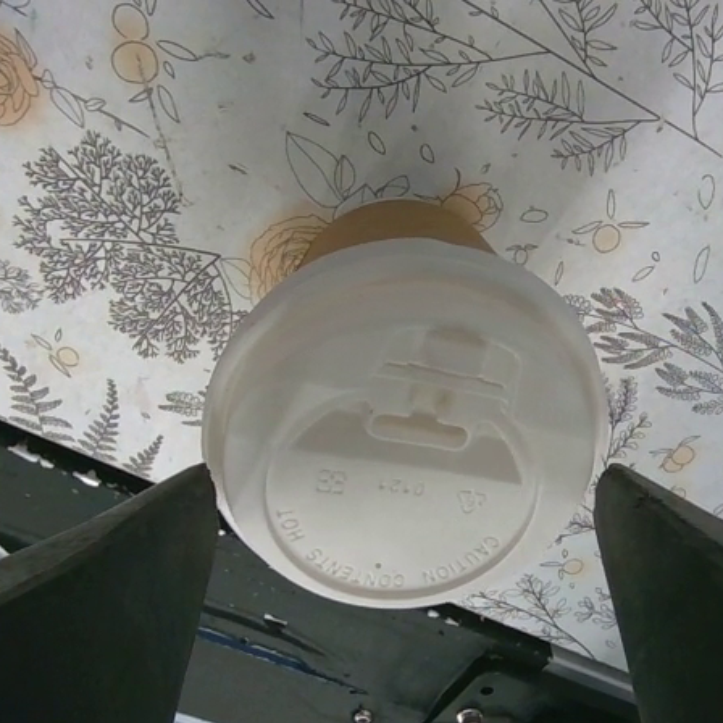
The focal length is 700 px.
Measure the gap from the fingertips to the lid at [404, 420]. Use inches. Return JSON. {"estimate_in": 0.6}
